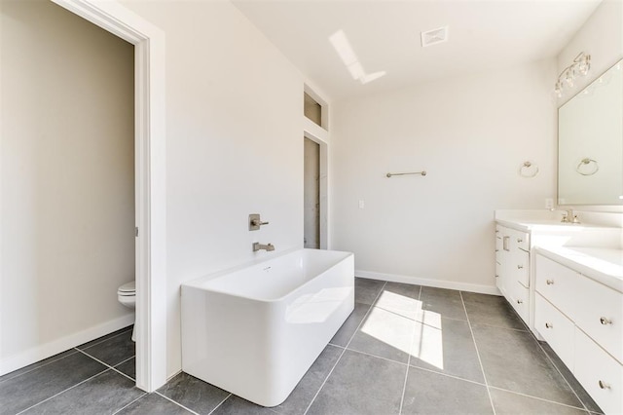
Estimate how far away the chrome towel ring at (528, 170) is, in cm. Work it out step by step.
Endpoints: (519, 169), (538, 169)
True size ≈ 20.6 cm
Size in pixels = 538 - 519 = 19 px
Focal length ≈ 250 px
Distance from the camera = focal length × true size / size in pixels = 250 × 20.6 / 19 = 271.1 cm
